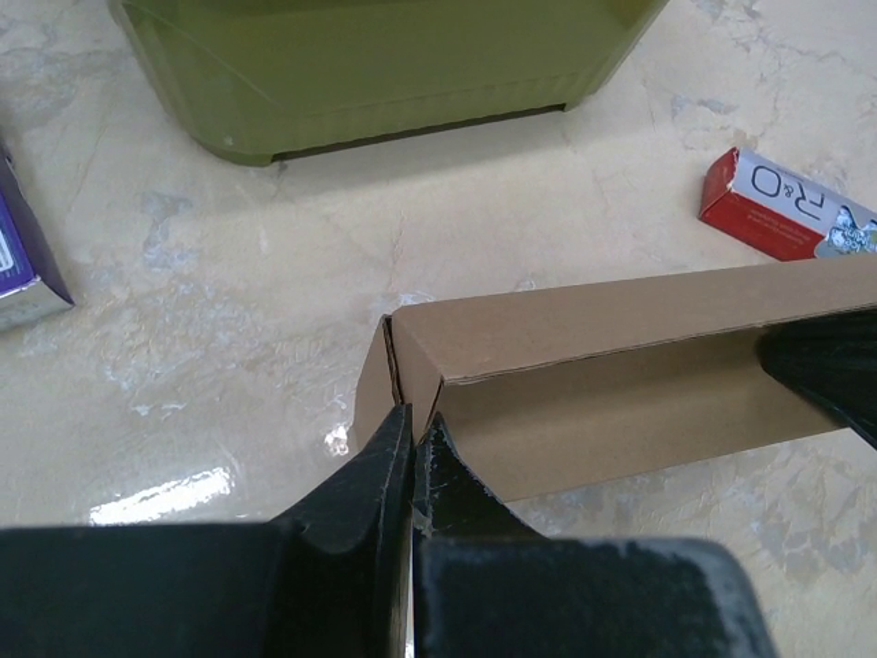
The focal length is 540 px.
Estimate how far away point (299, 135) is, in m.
0.333
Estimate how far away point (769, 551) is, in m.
0.356
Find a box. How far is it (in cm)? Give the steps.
Position in the image: (580, 384)
Edge pixels: (608, 282), (630, 474)
Span in the image = √((630 − 608)² + (474 − 282)²) = 193 px
Actual span ≈ 6.6 cm
Depth = focal length × actual span / span in the image = 540 × 6.6 / 193 = 18.5 cm
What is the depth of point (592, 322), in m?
0.153
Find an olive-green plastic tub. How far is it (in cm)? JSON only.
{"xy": [266, 78], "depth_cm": 27.6}
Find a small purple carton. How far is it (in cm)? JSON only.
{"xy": [34, 294], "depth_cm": 28.1}
